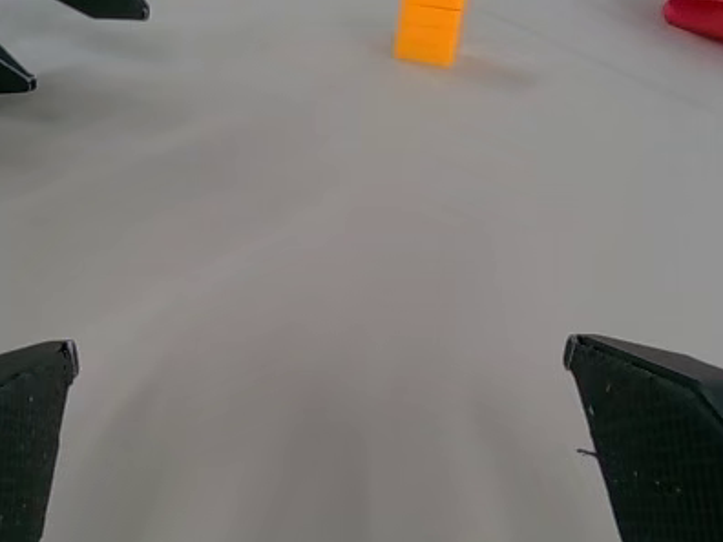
Query: Range to the spot at pixel x=612, y=387? Reply in plain English.
Result: 0.094m or so.
Query: Range to the spot at pixel x=599, y=351? Reply in plain English.
Result: 0.099m or so.
Query: Range to the spot at pixel x=183, y=358? Reply in plain English.
Result: 0.177m or so.
Query: Range to the spot at pixel x=338, y=375? Reply in plain English.
Result: 0.177m or so.
